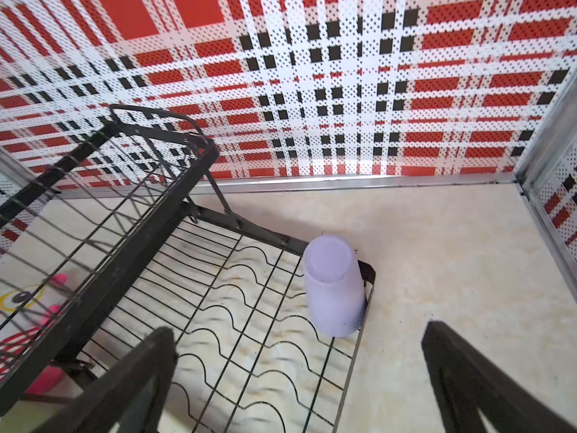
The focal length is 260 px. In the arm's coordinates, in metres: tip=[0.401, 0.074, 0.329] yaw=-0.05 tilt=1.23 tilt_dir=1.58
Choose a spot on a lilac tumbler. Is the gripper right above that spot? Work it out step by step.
Lilac tumbler: at (334, 284)
Spot straight below the gripper: (340, 430)
Error right in the picture ≈ 0.012 m (measured in the arm's xy plane; from this camera angle, the point appears left of the landing spot)
Error up in the picture ≈ 0.104 m
Picture right, in the arm's axes = (cos(yaw), sin(yaw)) = (cos(-0.05), sin(-0.05)) = (0.999, -0.050)
Picture up, in the arm's axes = (-sin(yaw), cos(yaw)) = (0.050, 0.999)
Move = error right × picture right + error up × picture up = 0.012 × (0.999, -0.050) + 0.104 × (0.050, 0.999) = (0.017, 0.103) m
Target = tip + move = (0.401, 0.074) + (0.017, 0.103) = (0.418, 0.177) m
Length of the move = √(0.017² + 0.103²) = 0.104 m
Lined up (within 0.02 m)? 0.104 ≥ 0.02, so no
